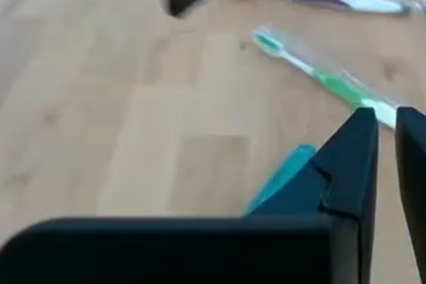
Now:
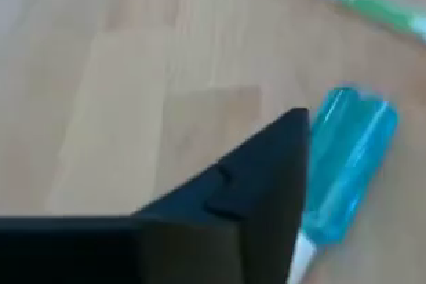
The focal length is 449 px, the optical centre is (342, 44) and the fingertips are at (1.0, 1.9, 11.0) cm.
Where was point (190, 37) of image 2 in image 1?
[204, 95]
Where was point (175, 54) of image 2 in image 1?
[192, 107]
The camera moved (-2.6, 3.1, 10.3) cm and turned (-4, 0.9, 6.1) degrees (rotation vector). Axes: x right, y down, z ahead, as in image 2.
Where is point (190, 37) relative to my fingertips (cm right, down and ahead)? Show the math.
In image 1: (204, 95)
Lens distortion: small
Without the rotation = (204, 95) rotated by (4, -0.9, -6.1) degrees = (202, 78)
Shift in y = 78 - 37 = 41 px
Pixels from centre = 78 - 44 = 34 px
Depth = (focal length · move down - pixels from centre · move ahead) / shift = (449 · 3.1 - 34 · 10.3) / 41 = (1391.9 - 350.2) / 41 = 1041.7 / 41 = 25.4 cm
Right of the camera = (x - centre x) · depth / focal length = (190 - 342) · 25.4 / 449 = -8.6 cm
Down from the camera = (y - centre y) · depth / focal length = (37 - 44) · 25.4 / 449 = -0.4 cm
From the fingertips = (right, down, depth) - fingertips = (-8.6, -0.4, 25.4) - (1.0, 1.9, 11.0) = (-9.6, -2.3, 14.4) cm
Would the fingertips close on that exact spot? no
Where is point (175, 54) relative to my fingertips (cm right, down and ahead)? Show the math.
In image 1: (192, 107)
Lens distortion: small
Without the rotation = (192, 107) rotated by (4, -0.9, -6.1) degrees = (191, 91)
Shift in y = 91 - 54 = 37 px
Pixels from centre = 91 - 44 = 47 px
Depth = (focal length · move down - pixels from centre · move ahead) / shift = (449 · 3.1 - 47 · 10.3) / 37 = (1391.9 - 484.1) / 37 = 907.8 / 37 = 24.5 cm
Right of the camera = (x - centre x) · depth / focal length = (175 - 342) · 24.5 / 449 = -9.1 cm
Down from the camera = (y - centre y) · depth / focal length = (54 - 44) · 24.5 / 449 = 0.5 cm
From the fingertips = (right, down, depth) - fingertips = (-9.1, 0.5, 24.5) - (1.0, 1.9, 11.0) = (-10.1, -1.4, 13.5) cm
Would the fingertips close on that exact spot? no
